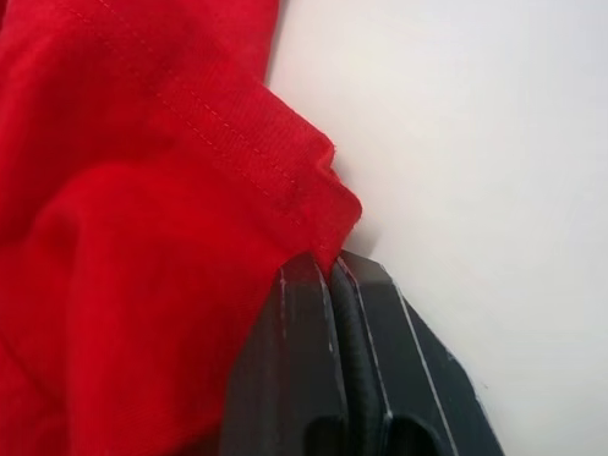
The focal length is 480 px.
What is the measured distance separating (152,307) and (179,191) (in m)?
0.03

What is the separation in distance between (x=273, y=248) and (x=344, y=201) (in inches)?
0.67

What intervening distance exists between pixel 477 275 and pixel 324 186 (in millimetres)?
34

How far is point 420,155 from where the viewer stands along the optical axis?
0.10 m

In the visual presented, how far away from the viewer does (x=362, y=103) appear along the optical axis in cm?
11.3

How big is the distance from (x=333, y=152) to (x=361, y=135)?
0.01 meters

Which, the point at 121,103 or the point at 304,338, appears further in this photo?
the point at 121,103

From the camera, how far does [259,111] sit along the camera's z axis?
0.10 metres

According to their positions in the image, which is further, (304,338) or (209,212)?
(209,212)

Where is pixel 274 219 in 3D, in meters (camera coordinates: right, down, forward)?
(-0.006, -0.002, 0.098)

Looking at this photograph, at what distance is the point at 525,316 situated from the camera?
0.09 metres

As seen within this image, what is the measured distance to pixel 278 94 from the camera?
0.401 ft

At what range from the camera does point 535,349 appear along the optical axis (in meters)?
0.09

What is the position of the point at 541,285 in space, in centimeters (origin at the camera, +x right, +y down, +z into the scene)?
(4.3, 1.0, 9.0)

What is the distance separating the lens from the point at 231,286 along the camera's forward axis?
0.302 ft

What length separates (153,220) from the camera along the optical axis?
0.10 m

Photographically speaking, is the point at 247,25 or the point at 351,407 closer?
the point at 351,407

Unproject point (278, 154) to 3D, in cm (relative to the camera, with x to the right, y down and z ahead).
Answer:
(-0.5, -1.5, 10.1)

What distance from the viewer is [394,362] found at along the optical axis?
64 mm

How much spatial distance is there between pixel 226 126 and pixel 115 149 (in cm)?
2.7

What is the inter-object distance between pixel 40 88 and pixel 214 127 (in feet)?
0.13
